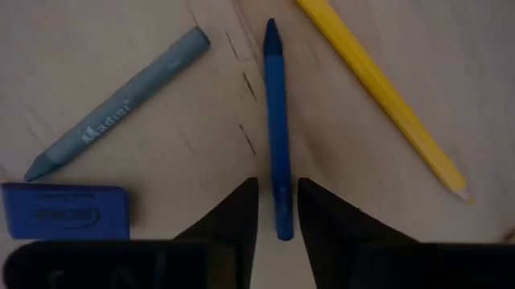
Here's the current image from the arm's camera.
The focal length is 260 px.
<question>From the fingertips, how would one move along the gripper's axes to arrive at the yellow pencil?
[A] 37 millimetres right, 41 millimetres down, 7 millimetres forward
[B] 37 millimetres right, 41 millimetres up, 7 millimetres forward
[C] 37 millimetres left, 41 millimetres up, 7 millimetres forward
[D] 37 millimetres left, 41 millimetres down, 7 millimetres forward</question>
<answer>[B]</answer>
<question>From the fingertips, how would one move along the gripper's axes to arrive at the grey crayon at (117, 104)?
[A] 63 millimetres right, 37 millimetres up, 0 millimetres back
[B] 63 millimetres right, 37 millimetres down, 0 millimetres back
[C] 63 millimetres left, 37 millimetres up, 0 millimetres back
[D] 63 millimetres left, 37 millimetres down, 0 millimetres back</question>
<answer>[C]</answer>
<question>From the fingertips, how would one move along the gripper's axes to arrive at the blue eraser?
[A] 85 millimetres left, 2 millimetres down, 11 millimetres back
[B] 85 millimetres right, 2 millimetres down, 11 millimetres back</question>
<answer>[A]</answer>
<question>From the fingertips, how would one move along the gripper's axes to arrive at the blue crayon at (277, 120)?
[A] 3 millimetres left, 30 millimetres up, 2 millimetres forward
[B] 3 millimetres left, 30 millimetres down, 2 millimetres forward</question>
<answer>[A]</answer>
